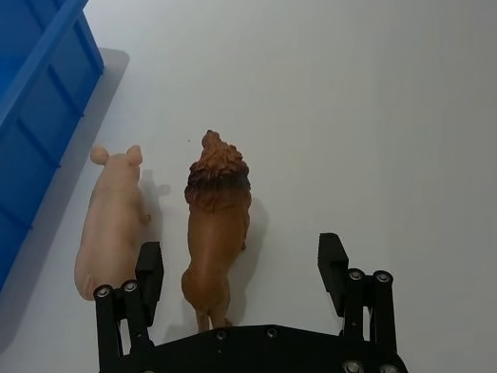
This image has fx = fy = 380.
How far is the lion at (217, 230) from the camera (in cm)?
18.7
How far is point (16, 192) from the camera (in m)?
0.222
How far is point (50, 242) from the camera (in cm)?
23.5
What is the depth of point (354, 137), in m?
0.268
